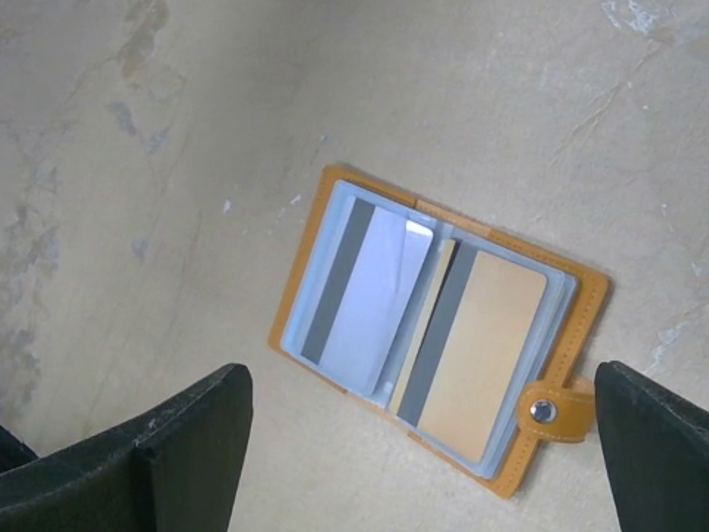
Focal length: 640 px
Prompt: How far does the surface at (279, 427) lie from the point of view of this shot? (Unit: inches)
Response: about 13.9 in

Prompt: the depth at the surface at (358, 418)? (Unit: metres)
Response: about 0.322 m

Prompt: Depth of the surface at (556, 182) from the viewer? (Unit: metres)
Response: about 0.269 m

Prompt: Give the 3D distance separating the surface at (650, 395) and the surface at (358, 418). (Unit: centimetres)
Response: about 22.5 cm

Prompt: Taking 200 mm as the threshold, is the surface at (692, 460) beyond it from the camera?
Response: no

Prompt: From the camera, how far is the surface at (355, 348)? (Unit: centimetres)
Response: about 31.3 cm

